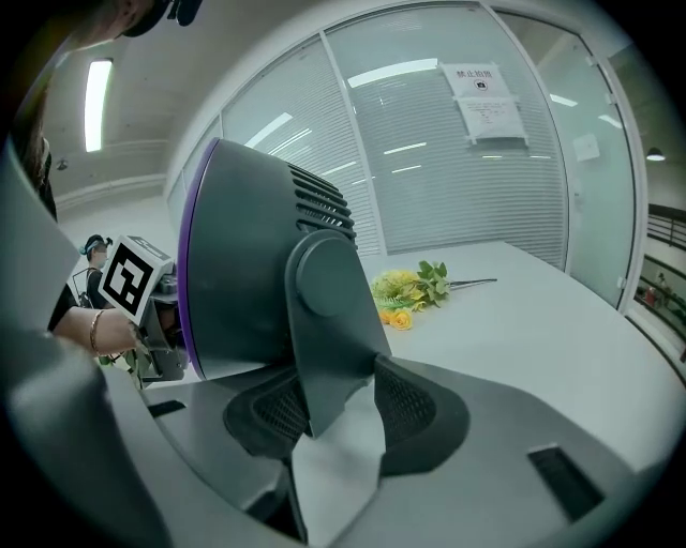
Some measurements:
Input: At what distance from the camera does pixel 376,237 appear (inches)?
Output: 34.2
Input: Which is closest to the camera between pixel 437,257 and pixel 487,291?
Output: pixel 487,291
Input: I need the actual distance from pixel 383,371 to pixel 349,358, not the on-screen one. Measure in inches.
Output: 0.9
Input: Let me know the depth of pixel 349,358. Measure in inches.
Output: 3.7
